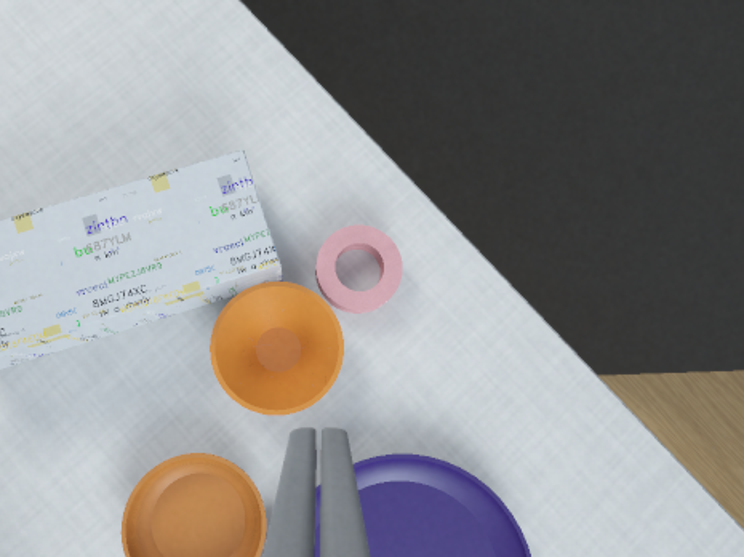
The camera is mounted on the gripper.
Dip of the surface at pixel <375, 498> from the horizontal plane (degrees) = 0
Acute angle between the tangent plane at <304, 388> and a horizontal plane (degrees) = 47
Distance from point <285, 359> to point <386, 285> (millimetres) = 81
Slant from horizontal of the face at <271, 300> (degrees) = 47
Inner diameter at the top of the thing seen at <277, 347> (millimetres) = 76
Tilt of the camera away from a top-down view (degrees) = 12
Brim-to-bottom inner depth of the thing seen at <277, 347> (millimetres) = 25
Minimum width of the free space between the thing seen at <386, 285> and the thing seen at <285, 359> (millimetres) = 10
